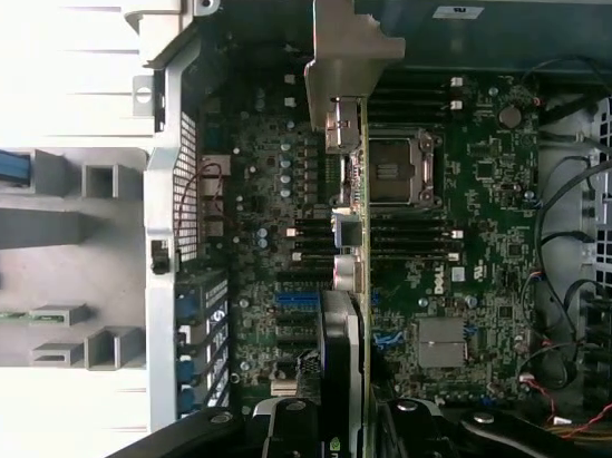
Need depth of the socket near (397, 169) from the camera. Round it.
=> Depth: 40cm.
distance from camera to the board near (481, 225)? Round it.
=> The camera is 40cm from the board near (481, 225).
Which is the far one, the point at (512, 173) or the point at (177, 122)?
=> The point at (512, 173), by depth.
